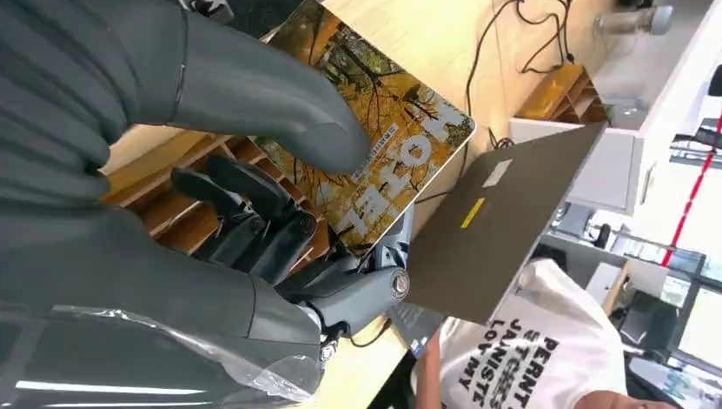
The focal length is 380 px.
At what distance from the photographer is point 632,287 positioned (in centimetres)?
178.1

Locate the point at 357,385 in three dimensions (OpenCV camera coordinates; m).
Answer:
(-0.006, 0.309, 0.638)

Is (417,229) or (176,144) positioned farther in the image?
(417,229)

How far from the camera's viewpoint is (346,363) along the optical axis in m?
0.60

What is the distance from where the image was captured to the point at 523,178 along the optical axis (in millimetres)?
527

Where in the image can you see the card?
(377, 127)

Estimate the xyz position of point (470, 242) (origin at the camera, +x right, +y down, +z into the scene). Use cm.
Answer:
(15.2, 5.3, 52.0)

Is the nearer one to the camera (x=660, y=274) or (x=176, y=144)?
(x=176, y=144)

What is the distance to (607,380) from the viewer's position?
2.362 feet

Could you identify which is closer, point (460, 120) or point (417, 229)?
point (460, 120)

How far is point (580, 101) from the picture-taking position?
73.7 centimetres

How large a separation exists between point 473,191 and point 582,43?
19.55 inches

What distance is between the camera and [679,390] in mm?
1303

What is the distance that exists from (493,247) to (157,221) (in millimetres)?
377

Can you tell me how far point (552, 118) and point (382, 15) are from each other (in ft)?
1.44

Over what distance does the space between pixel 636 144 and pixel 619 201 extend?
0.13 m

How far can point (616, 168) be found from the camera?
63.3cm

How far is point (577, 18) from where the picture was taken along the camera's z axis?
2.505ft
